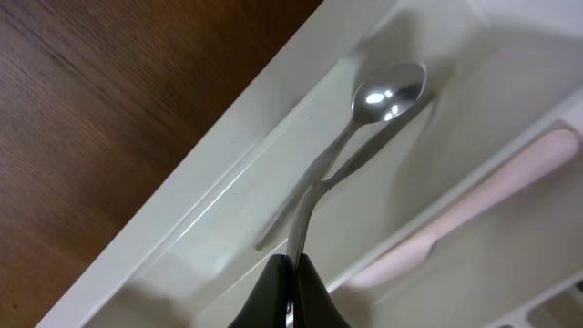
Q: More than 2 inches between the camera and the tray near (227,154)? (Y/N)
Not visible? Then just say 'unknown'.
A: Y
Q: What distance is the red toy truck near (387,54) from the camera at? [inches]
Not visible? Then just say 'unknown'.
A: unknown
Q: Point to a pink utensil, then give the depth in inches. Not visible? Then just say 'unknown'.
A: (474,215), 7 inches
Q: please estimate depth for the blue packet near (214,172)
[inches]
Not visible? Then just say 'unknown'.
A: unknown
